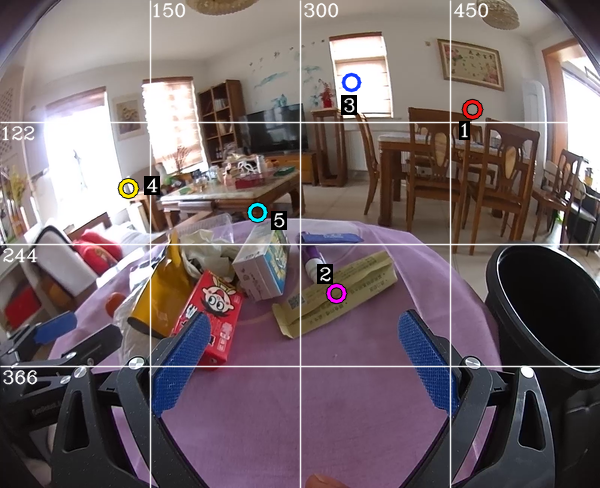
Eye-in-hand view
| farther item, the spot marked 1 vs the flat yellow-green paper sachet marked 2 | the spot marked 1 |
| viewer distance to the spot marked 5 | 174cm |
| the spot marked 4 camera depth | 264cm |
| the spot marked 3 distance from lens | 275cm |
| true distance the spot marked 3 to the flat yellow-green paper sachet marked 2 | 369cm |
